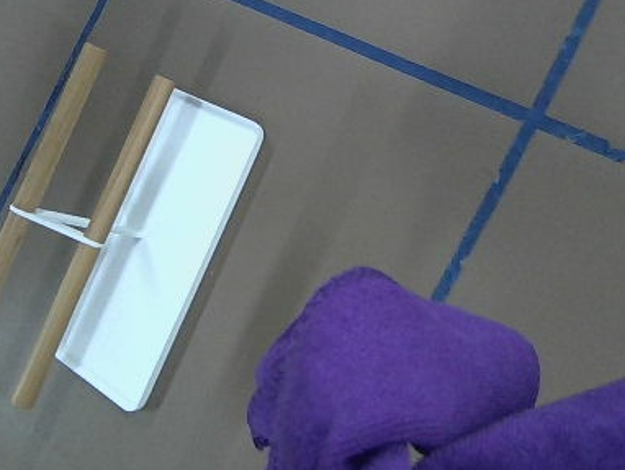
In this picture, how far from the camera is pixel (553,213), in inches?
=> 19.0 in
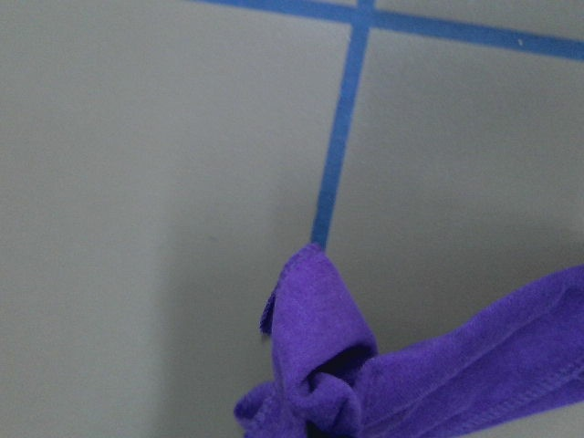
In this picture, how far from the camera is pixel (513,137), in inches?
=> 8.9 in
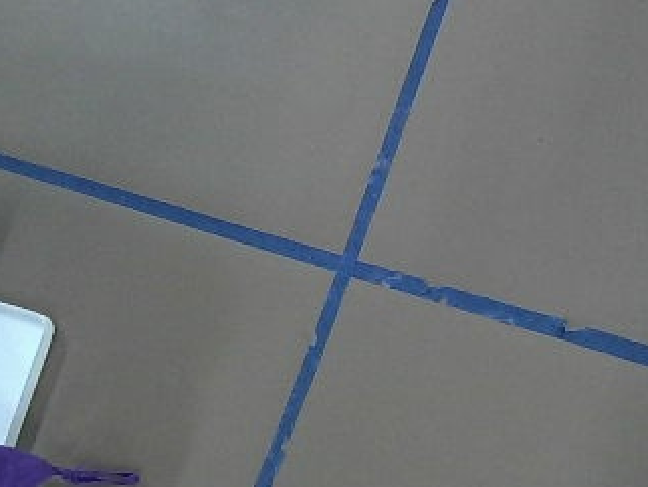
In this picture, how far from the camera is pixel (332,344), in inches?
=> 20.0 in
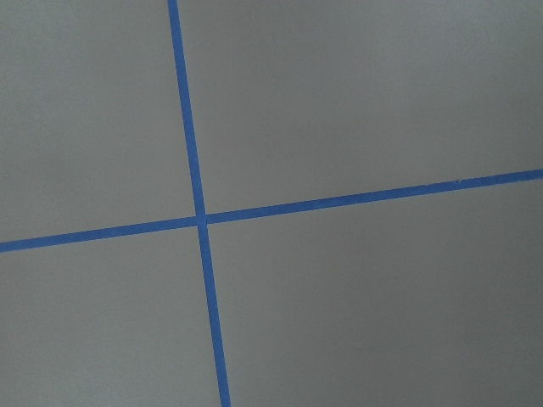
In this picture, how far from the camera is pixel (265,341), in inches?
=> 15.9 in
